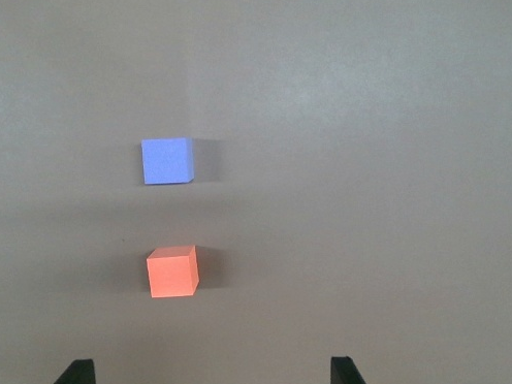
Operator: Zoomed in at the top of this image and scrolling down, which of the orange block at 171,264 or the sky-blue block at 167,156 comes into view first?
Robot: the sky-blue block
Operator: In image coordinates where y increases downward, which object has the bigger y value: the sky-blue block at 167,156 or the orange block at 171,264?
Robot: the orange block
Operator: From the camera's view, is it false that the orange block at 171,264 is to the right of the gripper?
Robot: yes
